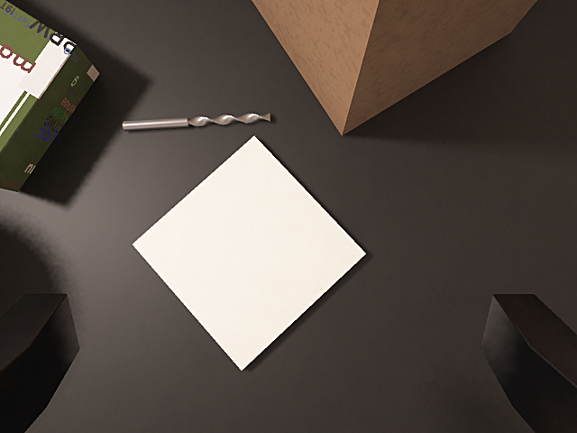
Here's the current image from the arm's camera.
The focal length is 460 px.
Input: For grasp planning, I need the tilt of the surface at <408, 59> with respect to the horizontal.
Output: 90 degrees
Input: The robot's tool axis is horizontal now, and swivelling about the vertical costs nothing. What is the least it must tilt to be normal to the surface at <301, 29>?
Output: 0 degrees
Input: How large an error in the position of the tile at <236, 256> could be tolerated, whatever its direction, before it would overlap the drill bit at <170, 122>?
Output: 0.8 cm
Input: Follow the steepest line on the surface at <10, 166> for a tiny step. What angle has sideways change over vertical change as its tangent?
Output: 10 degrees
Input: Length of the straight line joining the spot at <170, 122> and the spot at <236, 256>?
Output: 7.6 cm
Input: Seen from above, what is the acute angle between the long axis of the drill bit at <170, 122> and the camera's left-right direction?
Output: 3 degrees
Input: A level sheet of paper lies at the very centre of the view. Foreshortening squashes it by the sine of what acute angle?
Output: 82 degrees
